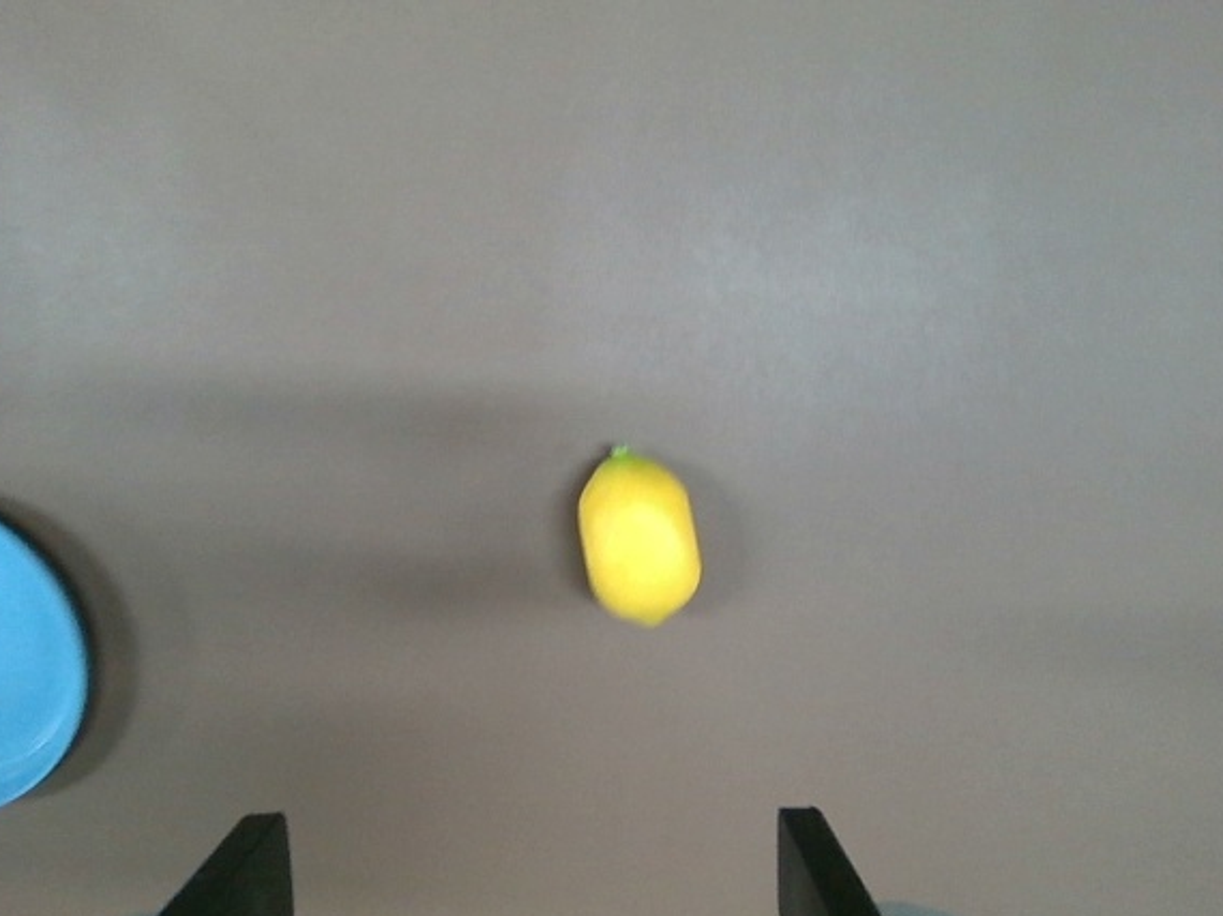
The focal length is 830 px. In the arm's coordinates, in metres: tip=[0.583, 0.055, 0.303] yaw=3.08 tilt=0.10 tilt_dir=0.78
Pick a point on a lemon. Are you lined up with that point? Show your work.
Lemon: pixel (640, 548)
Going straight down, the gripper lands at: (597, 544)
Error right in the picture ~ 0.020 m
Error up in the picture ~ 0.000 m
Picture right, in the arm's axes = (cos(yaw), sin(yaw)) = (cos(3.08), sin(3.08)) = (-0.998, 0.062)
Picture up, in the arm's axes = (-sin(yaw), cos(yaw)) = (-0.062, -0.998)
Move = error right * picture right + error up * picture up = 0.020 * (-0.998, 0.062) + 0.000 * (-0.062, -0.998) = (-0.020, 0.001) m
New position = tip + move = (0.583, 0.055) + (-0.020, 0.001) = (0.563, 0.056) m
Distance to move = sqrt((-0.020)**2 + 0.001**2) = 0.02002 m
Lined up (within 0.02 m)? 0.02002 >= 0.02, so no
